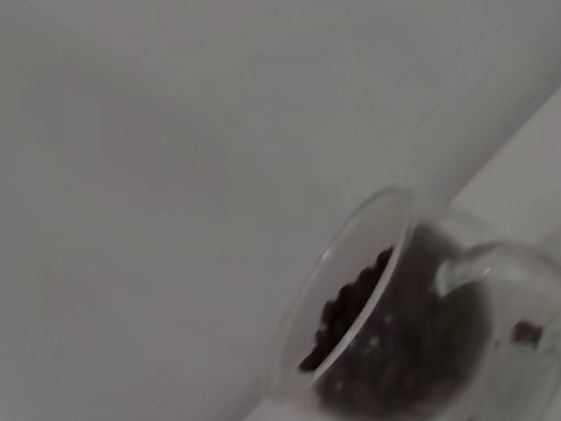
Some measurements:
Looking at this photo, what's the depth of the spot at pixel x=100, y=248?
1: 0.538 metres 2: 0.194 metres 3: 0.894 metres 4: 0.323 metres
1
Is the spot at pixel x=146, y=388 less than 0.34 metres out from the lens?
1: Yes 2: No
2
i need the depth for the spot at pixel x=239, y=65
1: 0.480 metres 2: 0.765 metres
1
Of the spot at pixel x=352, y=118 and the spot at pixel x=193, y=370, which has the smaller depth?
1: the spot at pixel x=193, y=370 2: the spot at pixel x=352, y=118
2
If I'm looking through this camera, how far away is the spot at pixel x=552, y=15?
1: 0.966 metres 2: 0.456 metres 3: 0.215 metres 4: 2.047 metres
2
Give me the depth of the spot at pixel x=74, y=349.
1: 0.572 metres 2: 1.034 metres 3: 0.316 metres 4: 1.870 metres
1
